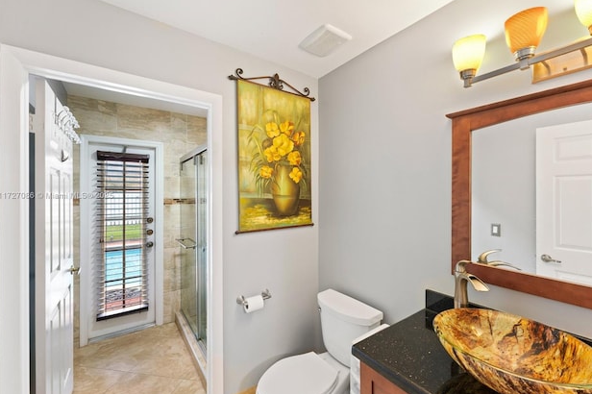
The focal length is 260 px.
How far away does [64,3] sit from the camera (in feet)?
3.92

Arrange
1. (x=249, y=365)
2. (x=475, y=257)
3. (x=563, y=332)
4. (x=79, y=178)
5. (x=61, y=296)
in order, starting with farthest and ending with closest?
(x=79, y=178)
(x=249, y=365)
(x=61, y=296)
(x=475, y=257)
(x=563, y=332)

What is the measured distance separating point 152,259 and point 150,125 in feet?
4.65

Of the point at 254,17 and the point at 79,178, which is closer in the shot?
the point at 254,17

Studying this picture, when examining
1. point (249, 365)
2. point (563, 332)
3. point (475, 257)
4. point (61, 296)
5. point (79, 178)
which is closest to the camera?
point (563, 332)

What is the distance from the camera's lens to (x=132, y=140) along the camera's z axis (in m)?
2.56

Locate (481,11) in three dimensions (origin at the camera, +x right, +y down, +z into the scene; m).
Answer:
(0.84, -0.84, 1.15)

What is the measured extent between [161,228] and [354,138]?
7.27 ft

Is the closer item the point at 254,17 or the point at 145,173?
the point at 254,17

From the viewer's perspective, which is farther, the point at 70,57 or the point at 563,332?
the point at 70,57

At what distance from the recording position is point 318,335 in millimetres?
2114

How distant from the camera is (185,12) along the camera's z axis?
136 centimetres

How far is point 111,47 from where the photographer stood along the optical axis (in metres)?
1.30

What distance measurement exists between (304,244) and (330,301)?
0.48 meters

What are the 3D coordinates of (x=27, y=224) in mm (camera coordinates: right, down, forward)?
(-1158, 118, 1116)

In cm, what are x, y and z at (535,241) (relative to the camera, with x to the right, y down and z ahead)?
(96, 18, 102)

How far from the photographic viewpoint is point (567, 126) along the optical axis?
3.12 ft

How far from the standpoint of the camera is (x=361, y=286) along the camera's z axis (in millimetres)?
1747

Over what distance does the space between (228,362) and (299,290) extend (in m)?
0.67

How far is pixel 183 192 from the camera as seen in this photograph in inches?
111

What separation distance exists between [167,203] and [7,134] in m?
1.80

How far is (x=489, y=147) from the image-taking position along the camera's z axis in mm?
1151

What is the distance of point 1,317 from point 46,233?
364mm
